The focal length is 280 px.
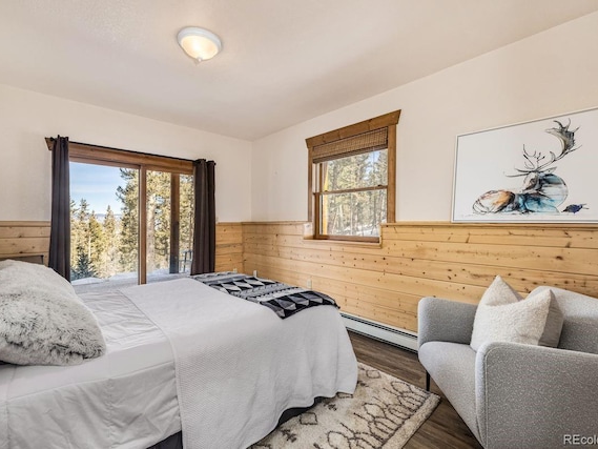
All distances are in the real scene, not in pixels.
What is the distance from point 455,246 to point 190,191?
3.44 metres

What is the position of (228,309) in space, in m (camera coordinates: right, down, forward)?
(-0.44, 0.53, 1.75)

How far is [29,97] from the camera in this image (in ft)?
9.56

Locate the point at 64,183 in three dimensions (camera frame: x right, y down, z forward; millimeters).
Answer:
(-2506, -437, 2973)

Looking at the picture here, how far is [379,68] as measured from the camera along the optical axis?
2514 mm

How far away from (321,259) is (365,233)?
66cm

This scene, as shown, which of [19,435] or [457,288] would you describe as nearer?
[19,435]

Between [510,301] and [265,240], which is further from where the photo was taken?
[265,240]

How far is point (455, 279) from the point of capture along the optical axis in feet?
7.97

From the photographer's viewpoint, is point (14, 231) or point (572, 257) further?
point (14, 231)

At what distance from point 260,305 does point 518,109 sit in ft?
7.91

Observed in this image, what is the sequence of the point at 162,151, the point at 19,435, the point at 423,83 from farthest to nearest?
1. the point at 162,151
2. the point at 423,83
3. the point at 19,435

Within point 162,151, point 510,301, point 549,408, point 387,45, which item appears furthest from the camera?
point 162,151

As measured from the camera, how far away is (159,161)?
148 inches

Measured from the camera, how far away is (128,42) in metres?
2.10

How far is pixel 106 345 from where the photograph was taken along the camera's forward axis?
127 cm

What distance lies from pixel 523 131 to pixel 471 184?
0.50 m

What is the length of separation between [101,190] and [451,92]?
13.0ft

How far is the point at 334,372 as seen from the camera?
75.4 inches

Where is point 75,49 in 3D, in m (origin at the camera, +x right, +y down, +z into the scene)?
(-1.77, -1.38, 2.20)

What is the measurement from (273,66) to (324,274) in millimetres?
2334

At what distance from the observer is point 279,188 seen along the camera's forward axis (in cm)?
426

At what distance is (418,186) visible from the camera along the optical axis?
8.93 ft
